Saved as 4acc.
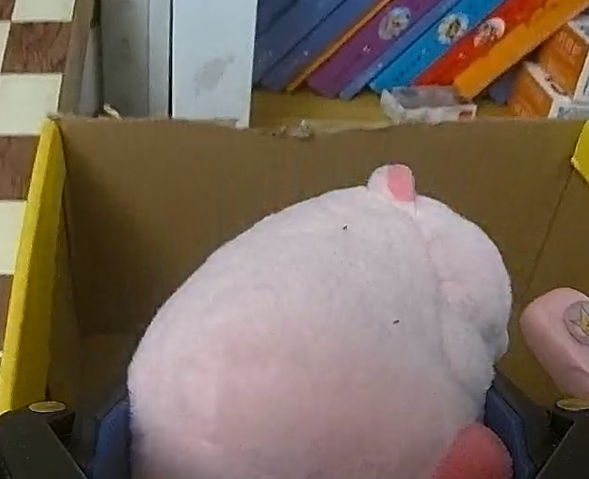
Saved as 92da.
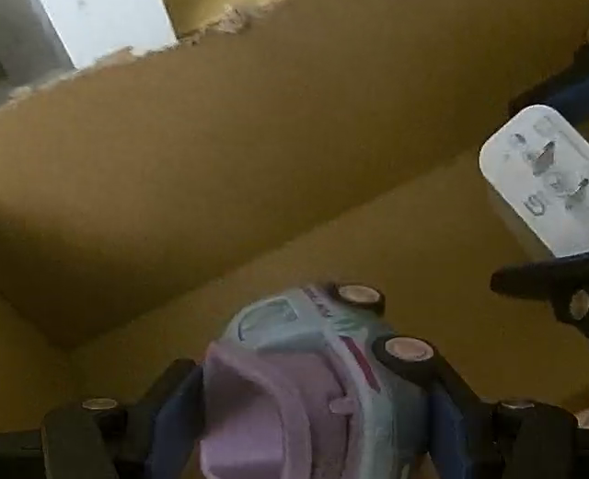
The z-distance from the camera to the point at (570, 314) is 146 millimeters.
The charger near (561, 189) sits 165 millimeters from the camera.
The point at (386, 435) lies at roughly 123 millimeters from the camera.
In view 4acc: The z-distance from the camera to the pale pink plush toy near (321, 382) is 107 millimeters.
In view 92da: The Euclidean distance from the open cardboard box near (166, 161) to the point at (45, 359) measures 79 millimeters.
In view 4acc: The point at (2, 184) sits 263 millimeters from the camera.
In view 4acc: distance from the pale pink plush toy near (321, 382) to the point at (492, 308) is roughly 51 millimeters
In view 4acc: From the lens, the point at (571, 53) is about 386 millimeters away.
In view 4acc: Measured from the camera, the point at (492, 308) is 141 millimeters away.
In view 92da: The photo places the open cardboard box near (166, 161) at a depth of 191 millimeters.
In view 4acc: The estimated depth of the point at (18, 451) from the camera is 86 millimeters.
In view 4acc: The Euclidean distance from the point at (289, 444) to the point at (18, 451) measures 41 millimeters.
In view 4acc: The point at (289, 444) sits 104 millimeters from the camera.
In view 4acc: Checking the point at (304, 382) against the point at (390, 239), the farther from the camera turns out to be the point at (390, 239).
